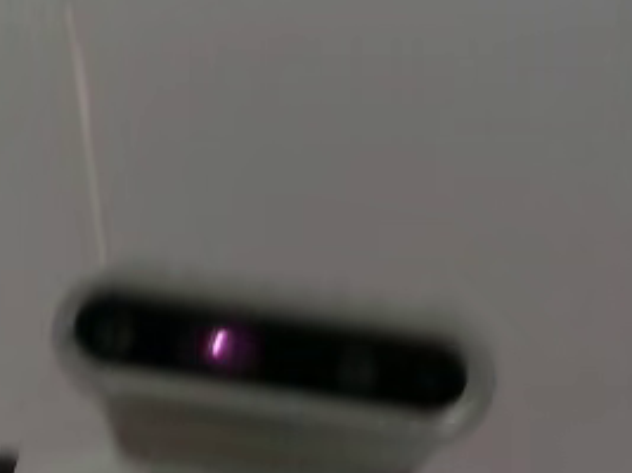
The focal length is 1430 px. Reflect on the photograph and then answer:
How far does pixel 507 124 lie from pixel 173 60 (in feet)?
0.602

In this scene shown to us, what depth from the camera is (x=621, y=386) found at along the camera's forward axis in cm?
79.9

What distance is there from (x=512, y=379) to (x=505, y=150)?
12.8 cm

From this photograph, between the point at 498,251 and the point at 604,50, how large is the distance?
13.1 centimetres

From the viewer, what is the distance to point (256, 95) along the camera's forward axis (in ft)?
2.522

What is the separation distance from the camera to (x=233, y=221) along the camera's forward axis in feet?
2.507

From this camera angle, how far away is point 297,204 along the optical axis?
77.0 centimetres

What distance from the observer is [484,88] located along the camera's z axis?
2.596 feet

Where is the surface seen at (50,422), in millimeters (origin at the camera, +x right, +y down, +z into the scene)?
(-133, 95, 744)

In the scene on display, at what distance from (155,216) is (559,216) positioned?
0.729 ft

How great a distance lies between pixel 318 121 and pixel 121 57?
0.345 feet

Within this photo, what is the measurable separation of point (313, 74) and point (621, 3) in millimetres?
183

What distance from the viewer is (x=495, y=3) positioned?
0.795 meters

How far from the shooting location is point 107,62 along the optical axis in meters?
0.756

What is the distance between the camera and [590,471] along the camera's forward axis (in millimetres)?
794

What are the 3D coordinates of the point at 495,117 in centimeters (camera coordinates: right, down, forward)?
(9.9, -6.7, 79.2)

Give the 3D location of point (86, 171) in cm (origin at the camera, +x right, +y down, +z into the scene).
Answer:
(-11.6, -3.3, 75.2)

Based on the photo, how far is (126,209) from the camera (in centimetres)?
75.5
